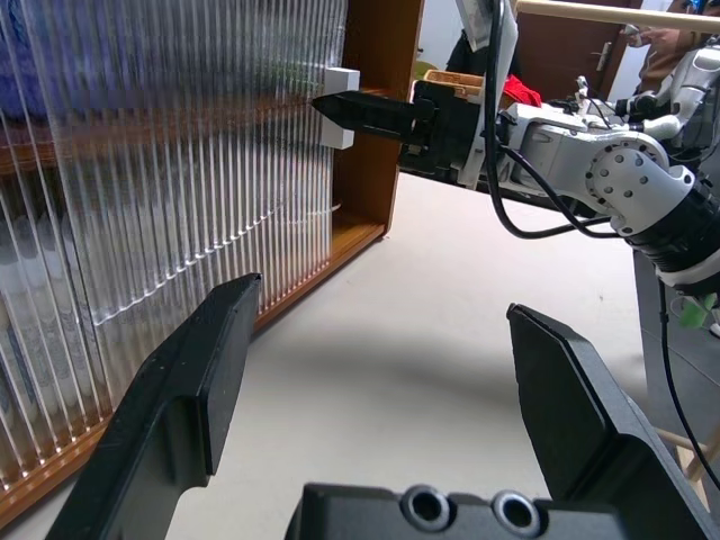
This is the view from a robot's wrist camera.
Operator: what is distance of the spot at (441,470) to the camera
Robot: The depth is 256 mm.
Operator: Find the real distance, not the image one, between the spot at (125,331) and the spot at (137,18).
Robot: ~140 mm
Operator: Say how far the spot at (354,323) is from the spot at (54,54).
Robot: About 265 mm, straight-line.
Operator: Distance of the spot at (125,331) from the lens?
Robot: Maybe 218 mm.
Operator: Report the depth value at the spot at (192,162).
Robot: 223 mm or so.
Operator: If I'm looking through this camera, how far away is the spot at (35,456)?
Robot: I'd estimate 197 mm.
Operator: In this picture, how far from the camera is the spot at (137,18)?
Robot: Its depth is about 174 mm.
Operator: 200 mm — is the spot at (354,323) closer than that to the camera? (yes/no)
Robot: no
